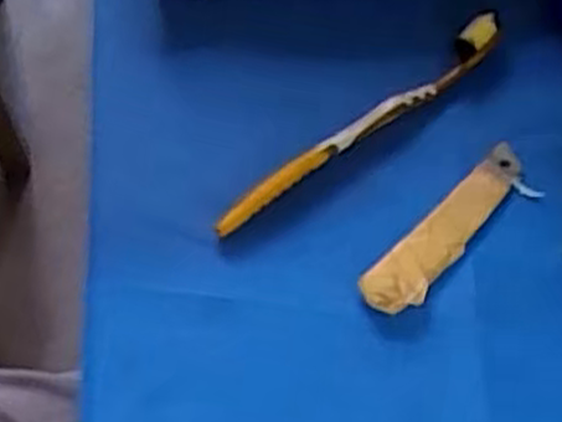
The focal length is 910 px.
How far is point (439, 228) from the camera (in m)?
0.405
